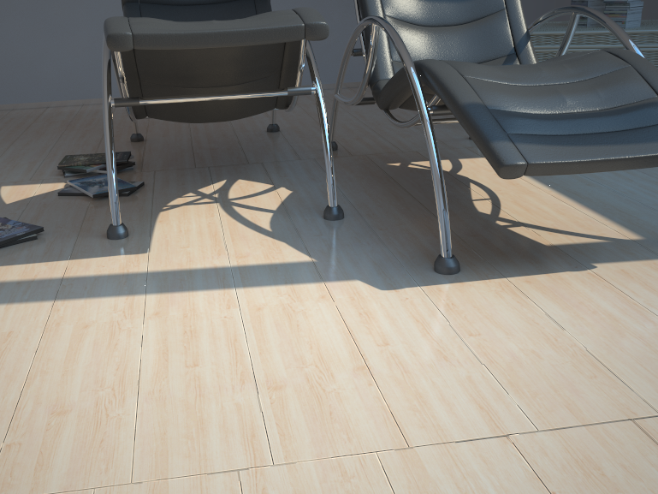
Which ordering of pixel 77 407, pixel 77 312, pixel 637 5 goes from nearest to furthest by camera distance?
1. pixel 77 407
2. pixel 77 312
3. pixel 637 5

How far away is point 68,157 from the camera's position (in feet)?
11.6

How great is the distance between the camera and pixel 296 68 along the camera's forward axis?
297 centimetres

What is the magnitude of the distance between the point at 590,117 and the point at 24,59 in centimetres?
443

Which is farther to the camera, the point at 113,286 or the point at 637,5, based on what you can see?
the point at 637,5

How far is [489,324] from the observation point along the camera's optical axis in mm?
1862

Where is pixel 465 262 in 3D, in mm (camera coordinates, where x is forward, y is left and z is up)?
(2271, -403, -46)

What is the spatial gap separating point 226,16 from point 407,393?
260 centimetres

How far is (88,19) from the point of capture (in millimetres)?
5364

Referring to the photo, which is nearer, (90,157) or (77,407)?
(77,407)

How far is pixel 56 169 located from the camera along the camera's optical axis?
3602 mm

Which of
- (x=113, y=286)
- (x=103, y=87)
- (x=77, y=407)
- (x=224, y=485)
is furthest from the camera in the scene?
(x=103, y=87)

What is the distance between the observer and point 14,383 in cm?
164

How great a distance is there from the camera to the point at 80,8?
17.5 ft

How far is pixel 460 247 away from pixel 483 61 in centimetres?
108

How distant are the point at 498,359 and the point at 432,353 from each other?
15 cm

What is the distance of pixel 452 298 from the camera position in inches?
79.5

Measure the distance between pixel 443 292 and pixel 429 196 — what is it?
95 cm

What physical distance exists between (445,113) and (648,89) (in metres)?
0.58

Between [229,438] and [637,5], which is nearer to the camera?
[229,438]

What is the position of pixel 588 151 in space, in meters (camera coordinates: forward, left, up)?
(2.03, -0.68, 0.25)

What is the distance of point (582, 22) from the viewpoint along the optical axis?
4.03 metres

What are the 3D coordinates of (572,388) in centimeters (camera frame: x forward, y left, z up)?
(157, -50, -29)
